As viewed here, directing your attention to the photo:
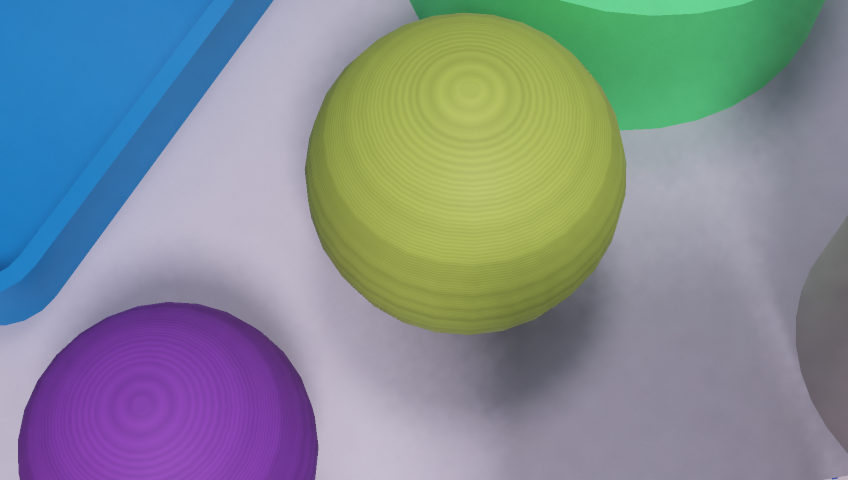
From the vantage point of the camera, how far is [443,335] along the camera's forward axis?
11.15 inches

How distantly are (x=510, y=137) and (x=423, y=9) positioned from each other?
0.091 metres

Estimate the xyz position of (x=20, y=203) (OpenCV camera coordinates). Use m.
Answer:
(-0.095, -0.009, 0.294)

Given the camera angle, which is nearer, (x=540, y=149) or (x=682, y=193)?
(x=540, y=149)

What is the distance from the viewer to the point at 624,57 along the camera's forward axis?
277 millimetres

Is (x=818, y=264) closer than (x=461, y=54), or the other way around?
(x=461, y=54)

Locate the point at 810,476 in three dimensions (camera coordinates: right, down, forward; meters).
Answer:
(0.083, 0.051, 0.269)

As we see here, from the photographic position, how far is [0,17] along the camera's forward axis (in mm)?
316

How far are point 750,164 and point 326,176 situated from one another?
11.3cm

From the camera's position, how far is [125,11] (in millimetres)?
316

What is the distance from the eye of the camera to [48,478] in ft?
0.723

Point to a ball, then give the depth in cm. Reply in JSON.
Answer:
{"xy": [465, 173], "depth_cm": 22.9}

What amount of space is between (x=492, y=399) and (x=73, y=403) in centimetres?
9.5

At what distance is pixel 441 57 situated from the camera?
0.237 m

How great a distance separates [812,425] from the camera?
10.80 inches

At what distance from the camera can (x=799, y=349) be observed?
28.0cm
